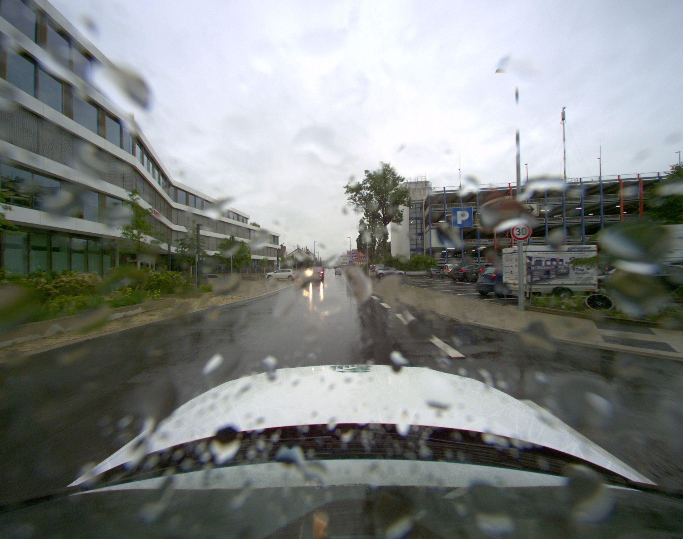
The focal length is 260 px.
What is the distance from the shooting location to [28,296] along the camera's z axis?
6715mm

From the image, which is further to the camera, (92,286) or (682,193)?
(682,193)

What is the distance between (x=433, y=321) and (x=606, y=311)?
4675 millimetres

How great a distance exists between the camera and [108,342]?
7368 millimetres

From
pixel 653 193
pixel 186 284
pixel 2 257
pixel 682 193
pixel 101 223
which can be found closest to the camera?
pixel 186 284

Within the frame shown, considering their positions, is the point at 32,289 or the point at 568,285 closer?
the point at 32,289

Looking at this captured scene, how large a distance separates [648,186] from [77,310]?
6943 centimetres

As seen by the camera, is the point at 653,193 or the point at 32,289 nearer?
the point at 32,289

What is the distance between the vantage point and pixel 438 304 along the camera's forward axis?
1053cm

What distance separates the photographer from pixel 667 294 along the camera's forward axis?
10010mm

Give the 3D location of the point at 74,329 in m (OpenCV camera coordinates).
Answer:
(-6.89, 1.53, 6.48)

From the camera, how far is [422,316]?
8153mm

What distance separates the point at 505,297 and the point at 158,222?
46.9m

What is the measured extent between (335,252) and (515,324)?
47.2m

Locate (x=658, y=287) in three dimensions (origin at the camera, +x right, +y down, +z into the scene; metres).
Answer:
(12.69, 0.78, 10.41)

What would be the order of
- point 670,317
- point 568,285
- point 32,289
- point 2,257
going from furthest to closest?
point 2,257 > point 568,285 > point 32,289 > point 670,317

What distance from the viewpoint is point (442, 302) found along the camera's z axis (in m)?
10.9

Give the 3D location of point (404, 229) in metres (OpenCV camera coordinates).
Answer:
(11.80, -7.66, 51.58)

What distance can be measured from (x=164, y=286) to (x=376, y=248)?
45113 mm

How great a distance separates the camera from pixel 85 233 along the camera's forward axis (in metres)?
24.4

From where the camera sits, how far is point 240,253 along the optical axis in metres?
37.5

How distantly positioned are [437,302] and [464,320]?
3294 millimetres

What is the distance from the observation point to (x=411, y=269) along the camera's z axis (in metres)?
41.0
